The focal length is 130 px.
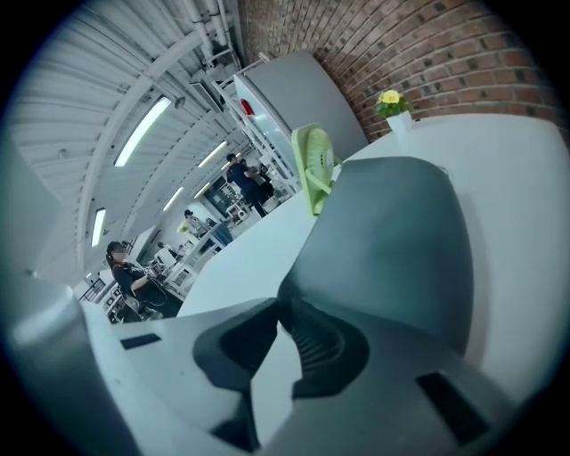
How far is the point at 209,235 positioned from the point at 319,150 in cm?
206.1

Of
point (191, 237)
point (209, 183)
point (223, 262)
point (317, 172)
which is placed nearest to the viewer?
point (317, 172)

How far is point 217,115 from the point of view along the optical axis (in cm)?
252.0

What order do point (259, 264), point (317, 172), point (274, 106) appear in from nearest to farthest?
point (317, 172)
point (259, 264)
point (274, 106)

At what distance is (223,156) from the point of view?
388.5 centimetres

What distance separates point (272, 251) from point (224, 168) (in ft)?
15.47

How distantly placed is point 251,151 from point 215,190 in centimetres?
177.6

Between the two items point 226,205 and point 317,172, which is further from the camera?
point 226,205

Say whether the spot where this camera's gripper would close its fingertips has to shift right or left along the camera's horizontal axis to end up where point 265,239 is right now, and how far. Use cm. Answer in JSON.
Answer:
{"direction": "left", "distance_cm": 4.9}

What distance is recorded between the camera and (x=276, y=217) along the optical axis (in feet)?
1.46

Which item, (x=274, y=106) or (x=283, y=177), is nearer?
(x=274, y=106)

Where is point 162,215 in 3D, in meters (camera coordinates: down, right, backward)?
(-0.533, -4.458, -3.857)

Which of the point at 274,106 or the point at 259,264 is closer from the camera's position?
the point at 259,264

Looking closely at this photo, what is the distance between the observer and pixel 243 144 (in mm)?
3949

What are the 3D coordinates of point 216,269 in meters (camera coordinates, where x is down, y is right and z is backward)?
(0.142, -0.247, -0.442)

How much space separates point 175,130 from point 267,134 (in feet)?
8.77

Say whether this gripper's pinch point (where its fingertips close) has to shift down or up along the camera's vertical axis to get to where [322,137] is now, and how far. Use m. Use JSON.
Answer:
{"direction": "up", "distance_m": 0.216}

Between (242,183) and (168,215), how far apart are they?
3506mm

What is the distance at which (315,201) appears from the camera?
0.24 m

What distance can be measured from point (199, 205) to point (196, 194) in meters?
0.38

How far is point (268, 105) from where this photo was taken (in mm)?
648

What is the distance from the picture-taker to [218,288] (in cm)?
32.7

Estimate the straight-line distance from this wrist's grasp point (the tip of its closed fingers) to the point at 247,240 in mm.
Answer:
378

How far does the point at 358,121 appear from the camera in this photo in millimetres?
759

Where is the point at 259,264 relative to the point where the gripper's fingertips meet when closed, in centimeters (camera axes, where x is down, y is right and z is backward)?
(2.4, -5.1, -18.1)

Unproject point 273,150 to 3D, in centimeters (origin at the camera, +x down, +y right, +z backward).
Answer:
(-77.8, -11.9, -121.6)

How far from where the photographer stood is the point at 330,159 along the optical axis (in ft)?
0.78
